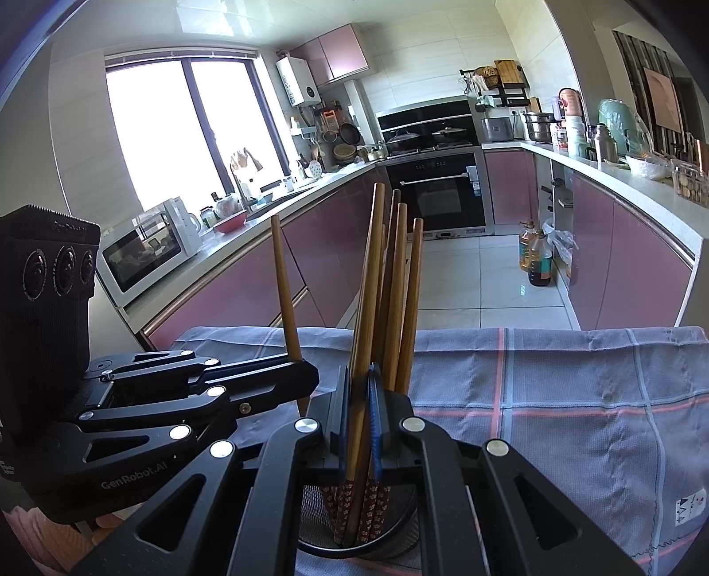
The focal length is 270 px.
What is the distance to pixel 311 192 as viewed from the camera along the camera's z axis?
4.444ft

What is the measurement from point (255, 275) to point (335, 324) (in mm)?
632

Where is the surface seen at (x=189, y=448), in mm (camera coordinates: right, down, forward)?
(-52, 44, 64)

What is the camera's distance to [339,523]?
12.3cm

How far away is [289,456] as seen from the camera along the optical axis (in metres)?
0.06

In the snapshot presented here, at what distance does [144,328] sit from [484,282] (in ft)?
5.74

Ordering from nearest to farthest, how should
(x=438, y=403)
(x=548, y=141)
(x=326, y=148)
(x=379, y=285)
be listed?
(x=379, y=285) < (x=438, y=403) < (x=548, y=141) < (x=326, y=148)

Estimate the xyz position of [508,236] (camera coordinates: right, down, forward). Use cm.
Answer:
(127.7, -58.7, 197.1)

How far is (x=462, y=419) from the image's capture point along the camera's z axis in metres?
0.21

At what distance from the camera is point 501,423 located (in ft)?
0.64

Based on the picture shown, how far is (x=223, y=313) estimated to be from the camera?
0.84m

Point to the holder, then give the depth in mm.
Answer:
(310, 523), 144 mm

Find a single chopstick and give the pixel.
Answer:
(284, 284)

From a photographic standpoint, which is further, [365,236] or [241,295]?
[365,236]

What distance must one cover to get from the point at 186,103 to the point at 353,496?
2.11m

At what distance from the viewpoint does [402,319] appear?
0.437 ft

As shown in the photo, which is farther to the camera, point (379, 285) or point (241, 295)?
point (241, 295)

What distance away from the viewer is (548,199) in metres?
1.34

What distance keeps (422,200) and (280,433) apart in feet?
7.67
